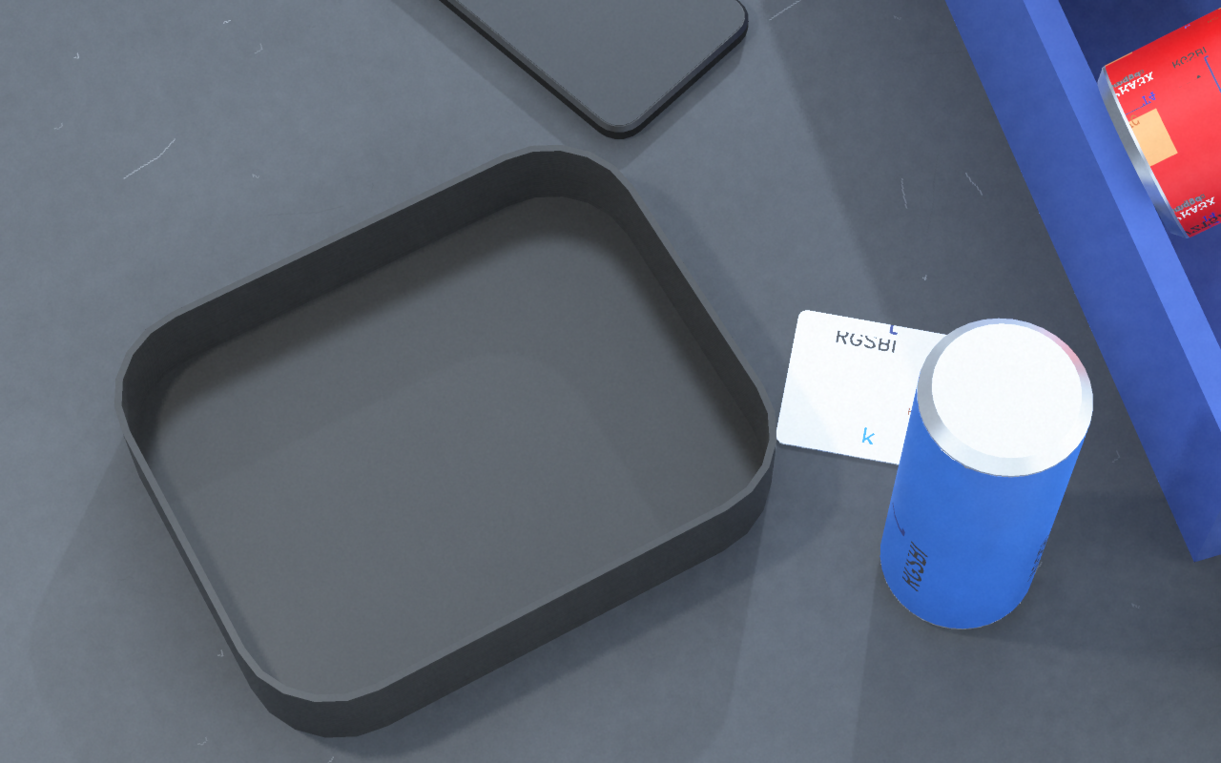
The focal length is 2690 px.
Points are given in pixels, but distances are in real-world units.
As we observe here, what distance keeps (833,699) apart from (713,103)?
0.239 metres

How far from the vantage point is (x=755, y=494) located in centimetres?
91.0

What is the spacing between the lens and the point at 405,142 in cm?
100.4

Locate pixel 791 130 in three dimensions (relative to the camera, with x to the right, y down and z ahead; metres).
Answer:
(0.068, -0.094, 1.006)

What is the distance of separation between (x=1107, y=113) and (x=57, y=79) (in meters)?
0.391

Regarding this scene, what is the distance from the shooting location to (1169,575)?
3.038 feet

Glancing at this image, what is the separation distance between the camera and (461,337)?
964mm

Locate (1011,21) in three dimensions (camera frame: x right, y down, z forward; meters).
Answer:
(0.143, -0.129, 0.961)

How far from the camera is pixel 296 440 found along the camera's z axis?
94.6 cm

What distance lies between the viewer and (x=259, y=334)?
96.5 cm

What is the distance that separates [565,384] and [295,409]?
9.6 cm

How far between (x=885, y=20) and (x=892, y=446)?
18.0 cm

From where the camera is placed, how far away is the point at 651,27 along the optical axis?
1017mm

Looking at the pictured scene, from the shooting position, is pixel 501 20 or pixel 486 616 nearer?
pixel 486 616

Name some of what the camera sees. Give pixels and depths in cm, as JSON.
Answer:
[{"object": "tray", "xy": [445, 437], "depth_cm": 94.6}]

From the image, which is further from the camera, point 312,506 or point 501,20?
point 501,20

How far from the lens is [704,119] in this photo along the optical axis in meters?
1.008
